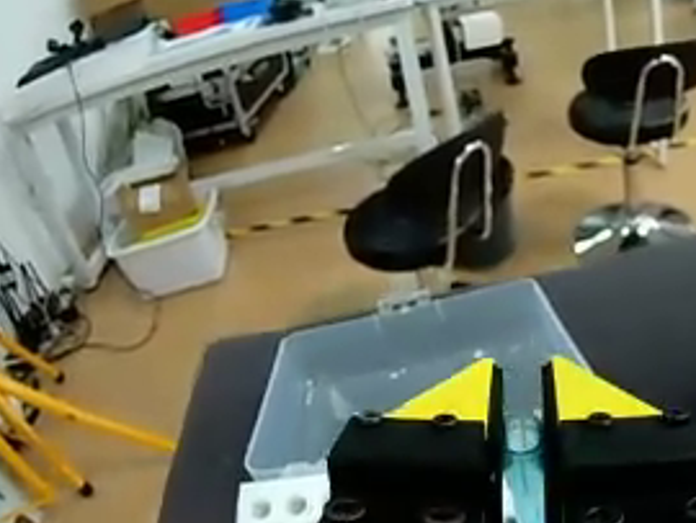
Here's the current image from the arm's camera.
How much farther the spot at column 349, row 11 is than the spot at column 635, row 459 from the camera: 136 cm.
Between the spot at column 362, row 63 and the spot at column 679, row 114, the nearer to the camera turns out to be the spot at column 679, row 114.
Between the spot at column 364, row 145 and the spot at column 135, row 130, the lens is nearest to the spot at column 364, row 145.
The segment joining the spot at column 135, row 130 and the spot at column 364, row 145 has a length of 143 cm.
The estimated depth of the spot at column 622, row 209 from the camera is 151 cm.
